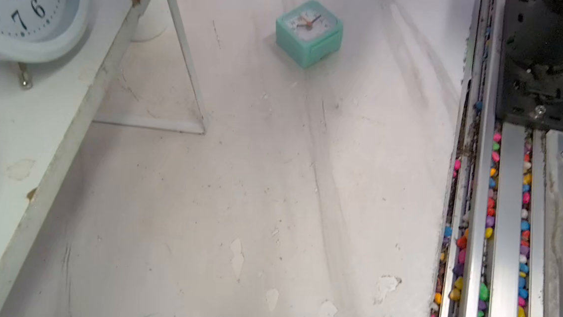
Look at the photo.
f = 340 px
Would you mind estimating how wide the mint green clock is? A rough figure will do.
7 cm, roughly.
distance from camera to the mint green clock? A rough figure will do.
Around 40 cm.
